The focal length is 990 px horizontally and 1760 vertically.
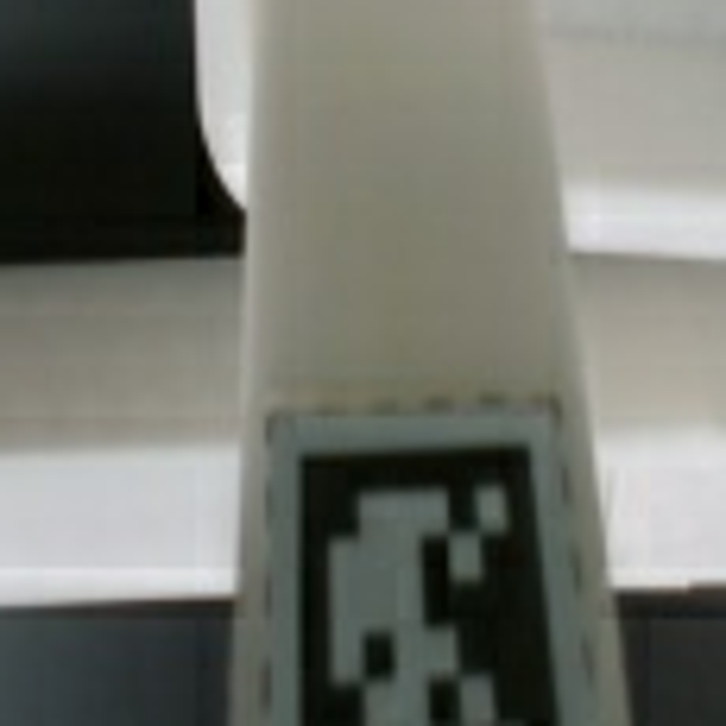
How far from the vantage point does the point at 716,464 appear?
167mm

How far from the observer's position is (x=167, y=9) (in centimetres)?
16.8

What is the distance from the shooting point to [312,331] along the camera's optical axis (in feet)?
0.262

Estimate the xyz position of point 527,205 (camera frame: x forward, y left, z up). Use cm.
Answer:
(8.5, -1.4, 0.8)

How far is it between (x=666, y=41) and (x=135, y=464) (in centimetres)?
9.8

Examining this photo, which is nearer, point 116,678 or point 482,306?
point 482,306

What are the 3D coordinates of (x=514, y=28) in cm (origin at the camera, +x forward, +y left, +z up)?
(9.2, -1.4, 1.7)

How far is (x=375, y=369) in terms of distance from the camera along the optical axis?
0.078m

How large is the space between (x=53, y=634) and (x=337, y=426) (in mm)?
163

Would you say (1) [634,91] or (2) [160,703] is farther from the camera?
(2) [160,703]

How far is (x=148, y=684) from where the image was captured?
0.228 metres

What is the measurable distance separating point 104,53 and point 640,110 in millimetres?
90

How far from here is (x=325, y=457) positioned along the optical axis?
0.076 metres

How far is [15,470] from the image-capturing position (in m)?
0.169

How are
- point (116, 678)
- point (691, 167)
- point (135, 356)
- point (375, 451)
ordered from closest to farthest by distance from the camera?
point (375, 451), point (691, 167), point (135, 356), point (116, 678)

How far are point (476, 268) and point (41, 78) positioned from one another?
0.375 ft

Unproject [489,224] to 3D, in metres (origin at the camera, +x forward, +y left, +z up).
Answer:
(0.084, -0.011, 0.007)

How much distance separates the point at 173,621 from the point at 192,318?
5.5 cm

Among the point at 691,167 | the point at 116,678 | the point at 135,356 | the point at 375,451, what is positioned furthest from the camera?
the point at 116,678

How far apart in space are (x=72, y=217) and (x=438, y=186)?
0.378ft

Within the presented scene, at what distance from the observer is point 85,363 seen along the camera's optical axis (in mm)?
176

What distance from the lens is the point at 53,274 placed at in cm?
18.6

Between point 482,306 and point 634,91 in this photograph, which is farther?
point 634,91
